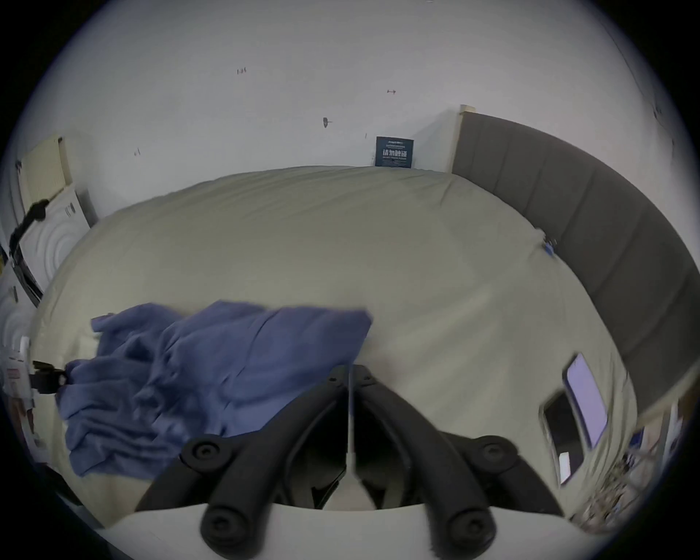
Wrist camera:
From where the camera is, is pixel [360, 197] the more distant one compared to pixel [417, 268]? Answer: Yes.
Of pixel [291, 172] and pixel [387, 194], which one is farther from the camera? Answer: Pixel [291, 172].
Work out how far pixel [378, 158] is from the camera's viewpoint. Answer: ~30.3 inches.
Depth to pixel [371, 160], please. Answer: ~30.6 inches.
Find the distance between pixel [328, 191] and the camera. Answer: ~21.6 inches.
